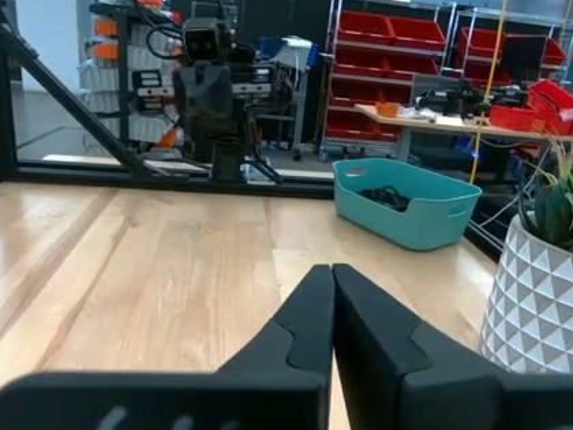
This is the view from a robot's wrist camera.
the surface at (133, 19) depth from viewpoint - 96 in.
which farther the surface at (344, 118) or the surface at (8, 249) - The surface at (344, 118).
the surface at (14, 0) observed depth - 152 in.
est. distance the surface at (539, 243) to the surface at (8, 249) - 20 in.
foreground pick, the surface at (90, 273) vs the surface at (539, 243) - The surface at (539, 243).
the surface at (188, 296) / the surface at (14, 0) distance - 182 in.
